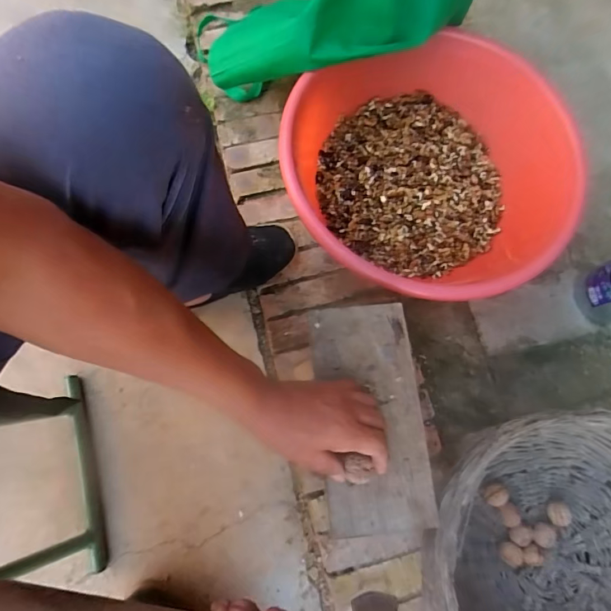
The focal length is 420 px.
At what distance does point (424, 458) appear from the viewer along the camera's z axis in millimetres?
475

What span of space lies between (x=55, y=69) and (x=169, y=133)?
7.2 centimetres

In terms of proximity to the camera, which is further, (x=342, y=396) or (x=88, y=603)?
(x=342, y=396)

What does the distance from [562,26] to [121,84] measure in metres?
1.10

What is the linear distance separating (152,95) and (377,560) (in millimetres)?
660

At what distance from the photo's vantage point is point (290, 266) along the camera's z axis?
728 millimetres

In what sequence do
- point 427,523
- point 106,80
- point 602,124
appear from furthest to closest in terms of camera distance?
point 602,124 → point 427,523 → point 106,80

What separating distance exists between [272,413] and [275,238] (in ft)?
1.21

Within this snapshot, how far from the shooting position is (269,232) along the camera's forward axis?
0.69 m

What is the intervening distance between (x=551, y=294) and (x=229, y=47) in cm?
69.6

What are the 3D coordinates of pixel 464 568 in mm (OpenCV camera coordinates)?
(231, 383, 606)

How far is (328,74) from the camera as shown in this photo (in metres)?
0.65

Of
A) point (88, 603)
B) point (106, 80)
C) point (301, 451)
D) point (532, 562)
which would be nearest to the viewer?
point (106, 80)

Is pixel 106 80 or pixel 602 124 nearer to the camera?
pixel 106 80

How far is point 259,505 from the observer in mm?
671

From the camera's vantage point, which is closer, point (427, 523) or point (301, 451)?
point (301, 451)

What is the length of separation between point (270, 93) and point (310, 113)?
0.511 feet

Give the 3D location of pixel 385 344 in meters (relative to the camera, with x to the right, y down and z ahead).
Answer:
(0.097, 0.048, 0.503)

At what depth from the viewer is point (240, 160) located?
0.77 m

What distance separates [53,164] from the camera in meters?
0.26

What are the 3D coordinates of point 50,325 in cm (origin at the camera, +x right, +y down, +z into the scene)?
(-16.6, 1.3, 27.1)

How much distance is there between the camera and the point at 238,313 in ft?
2.42

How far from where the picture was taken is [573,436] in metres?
0.58
